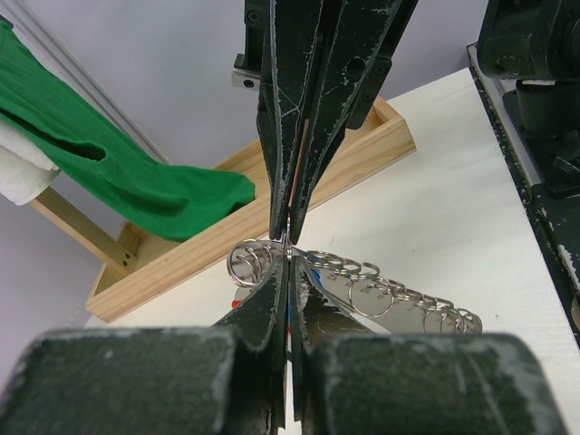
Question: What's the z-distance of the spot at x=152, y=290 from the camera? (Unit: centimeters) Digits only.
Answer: 55.8

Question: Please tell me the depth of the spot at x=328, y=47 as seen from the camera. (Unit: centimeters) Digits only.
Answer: 13.7

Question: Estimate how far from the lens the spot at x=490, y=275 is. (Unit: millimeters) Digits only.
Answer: 303

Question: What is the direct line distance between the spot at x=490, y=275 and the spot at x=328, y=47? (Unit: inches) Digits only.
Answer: 10.1

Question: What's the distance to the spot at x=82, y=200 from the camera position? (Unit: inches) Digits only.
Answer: 26.2

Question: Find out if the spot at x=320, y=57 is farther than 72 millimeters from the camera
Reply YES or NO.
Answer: YES

